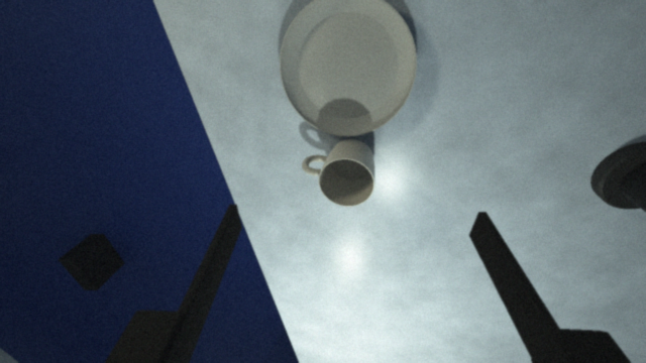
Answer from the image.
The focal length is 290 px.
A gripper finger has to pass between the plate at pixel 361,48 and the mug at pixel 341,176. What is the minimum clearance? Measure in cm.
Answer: ~1 centimeter
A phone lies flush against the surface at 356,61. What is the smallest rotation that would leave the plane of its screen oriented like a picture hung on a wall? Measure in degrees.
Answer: ~90 deg
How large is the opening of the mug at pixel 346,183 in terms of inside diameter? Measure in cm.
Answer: ~7 centimeters
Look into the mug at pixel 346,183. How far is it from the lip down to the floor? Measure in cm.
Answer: ~6 centimeters
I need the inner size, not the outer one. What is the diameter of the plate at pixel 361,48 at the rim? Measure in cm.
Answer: ~17 centimeters
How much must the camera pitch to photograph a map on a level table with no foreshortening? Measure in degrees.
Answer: ~33 deg
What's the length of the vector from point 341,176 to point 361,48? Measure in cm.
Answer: ~18 centimeters
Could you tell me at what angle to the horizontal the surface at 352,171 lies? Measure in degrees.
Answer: ~0 deg
